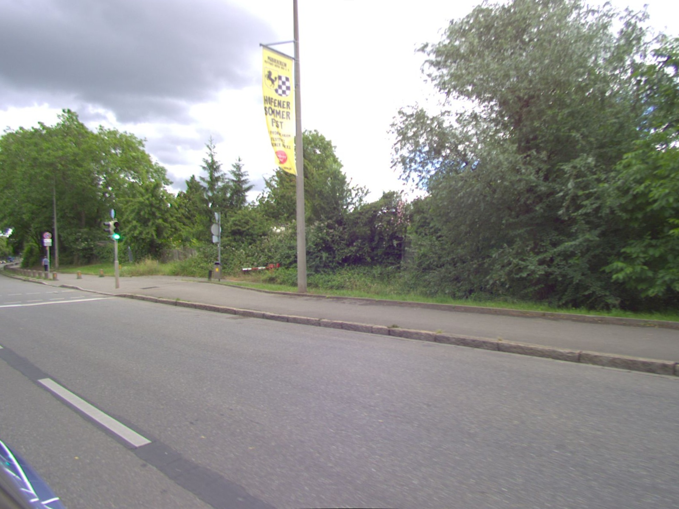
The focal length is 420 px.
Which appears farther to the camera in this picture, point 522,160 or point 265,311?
point 265,311

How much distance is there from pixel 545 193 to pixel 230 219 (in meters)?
23.1

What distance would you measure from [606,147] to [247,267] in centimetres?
2110

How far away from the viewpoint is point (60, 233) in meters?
56.4

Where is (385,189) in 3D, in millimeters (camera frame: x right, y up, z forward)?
(2623, 3595, 24143)

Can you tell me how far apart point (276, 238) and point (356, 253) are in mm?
7041

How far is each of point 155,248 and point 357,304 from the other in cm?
3169

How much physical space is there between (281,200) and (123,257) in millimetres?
18601

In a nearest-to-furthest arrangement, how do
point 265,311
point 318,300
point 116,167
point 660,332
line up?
point 660,332 → point 265,311 → point 318,300 → point 116,167

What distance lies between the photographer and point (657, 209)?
817cm

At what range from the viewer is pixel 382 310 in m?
10.3

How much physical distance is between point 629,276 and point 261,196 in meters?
29.6

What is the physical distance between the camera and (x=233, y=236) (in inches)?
1147

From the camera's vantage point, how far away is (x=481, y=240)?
12.6 meters

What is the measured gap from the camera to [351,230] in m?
24.8

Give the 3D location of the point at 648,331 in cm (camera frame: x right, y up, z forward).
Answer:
(504, -121, 676)

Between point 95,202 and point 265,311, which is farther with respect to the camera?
point 95,202

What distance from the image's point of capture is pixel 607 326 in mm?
7224

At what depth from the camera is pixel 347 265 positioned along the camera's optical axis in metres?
25.7

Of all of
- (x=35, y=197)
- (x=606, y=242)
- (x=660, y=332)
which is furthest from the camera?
(x=35, y=197)

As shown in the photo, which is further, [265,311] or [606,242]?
[265,311]

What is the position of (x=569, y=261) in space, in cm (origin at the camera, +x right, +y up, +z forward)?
(560, -16, 1014)

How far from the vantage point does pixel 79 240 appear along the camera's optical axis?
46.9 m
